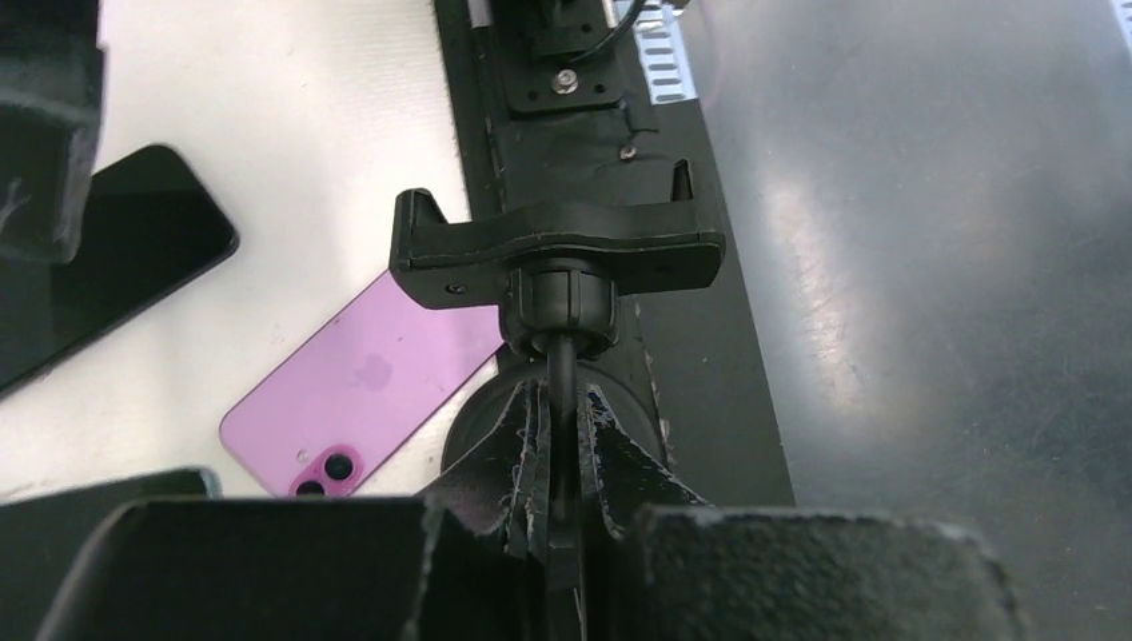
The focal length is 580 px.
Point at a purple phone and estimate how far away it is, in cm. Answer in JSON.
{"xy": [331, 413], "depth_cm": 28.9}
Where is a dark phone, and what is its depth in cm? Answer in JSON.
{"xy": [159, 234], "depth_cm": 29.1}
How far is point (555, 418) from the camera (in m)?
0.116
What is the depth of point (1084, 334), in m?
0.366
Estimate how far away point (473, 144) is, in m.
0.327
